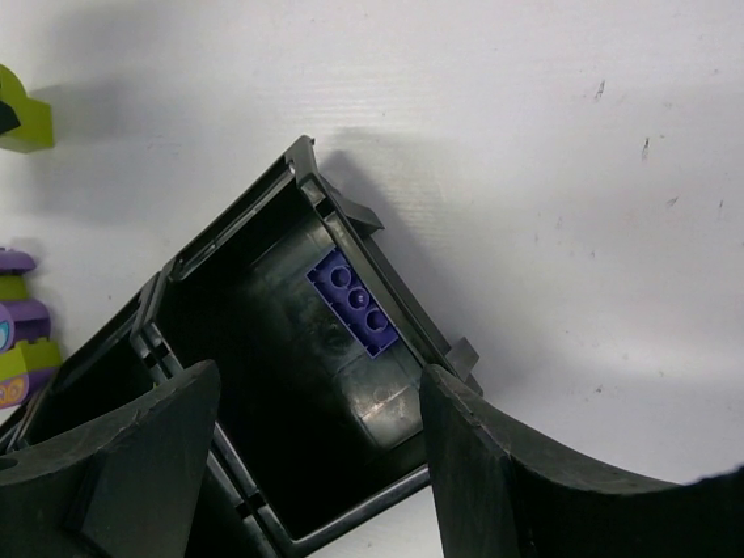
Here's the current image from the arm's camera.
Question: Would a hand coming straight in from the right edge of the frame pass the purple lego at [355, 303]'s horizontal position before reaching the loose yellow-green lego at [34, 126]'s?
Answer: yes

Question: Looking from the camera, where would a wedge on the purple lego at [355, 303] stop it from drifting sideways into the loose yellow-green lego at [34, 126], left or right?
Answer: left

